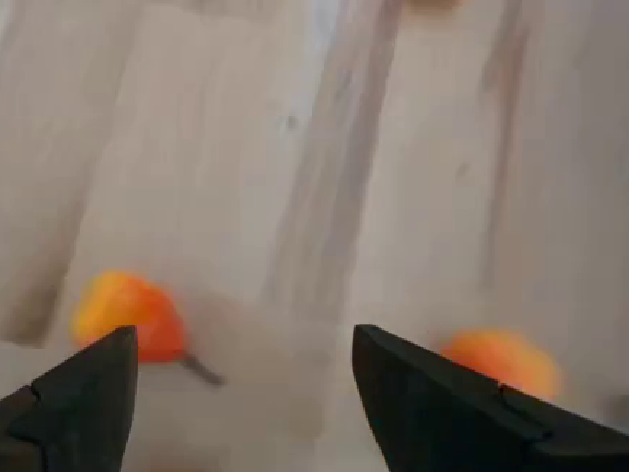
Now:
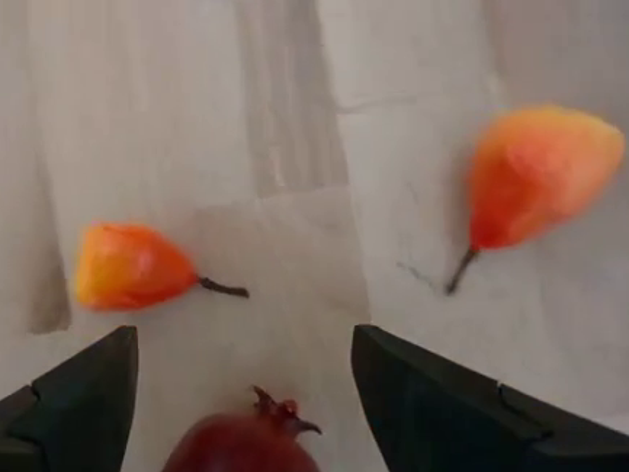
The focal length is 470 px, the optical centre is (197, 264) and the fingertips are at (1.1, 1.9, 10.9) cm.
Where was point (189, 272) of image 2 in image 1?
[180, 345]
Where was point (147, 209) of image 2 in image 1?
[163, 275]
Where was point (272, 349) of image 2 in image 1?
[222, 443]
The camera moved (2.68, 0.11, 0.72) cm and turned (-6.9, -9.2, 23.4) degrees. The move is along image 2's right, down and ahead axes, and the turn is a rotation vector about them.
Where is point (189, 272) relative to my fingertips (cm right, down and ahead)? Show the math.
In image 1: (180, 345)
Lens distortion: small
Without the rotation = (180, 345) rotated by (6.9, 9.2, -23.4) degrees = (276, 275)
Shift in x = 276 - 189 = 87 px
Pixels from centre = 276 - 197 = 79 px
Depth = (focal length * move right - pixels from centre * move ahead) / shift = (470 * 2.68 - 79 * 0.72) / 87 = (1259.6 - 56.88) / 87 = 1202.72 / 87 = 13.8 cm
Right of the camera = (x - centre x) * depth / focal length = (189 - 197) * 13.8 / 470 = -0.2 cm
Down from the camera = (y - centre y) * depth / focal length = (272 - 264) * 13.8 / 470 = 0.2 cm
From the fingertips = (right, down, depth) - fingertips = (-0.2, 0.2, 13.8) - (1.1, 1.9, 10.9) = (-1.3, -1.7, 2.9) cm
Between the fingers? no
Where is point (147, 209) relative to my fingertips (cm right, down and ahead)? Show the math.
In image 1: (163, 275)
Lens distortion: small
Without the rotation = (163, 275) rotated by (6.9, 9.2, -23.4) degrees = (232, 217)
Shift in x = 232 - 147 = 85 px
Pixels from centre = 232 - 197 = 35 px
Depth = (focal length * move right - pixels from centre * move ahead) / shift = (470 * 2.68 - 35 * 0.72) / 85 = (1259.6 - 25.2) / 85 = 1234.4 / 85 = 14.5 cm
Right of the camera = (x - centre x) * depth / focal length = (147 - 197) * 14.5 / 470 = -1.5 cm
Down from the camera = (y - centre y) * depth / focal length = (209 - 264) * 14.5 / 470 = -1.7 cm
From the fingertips = (right, down, depth) - fingertips = (-1.5, -1.7, 14.5) - (1.1, 1.9, 10.9) = (-2.6, -3.6, 3.6) cm
Between the fingers? no
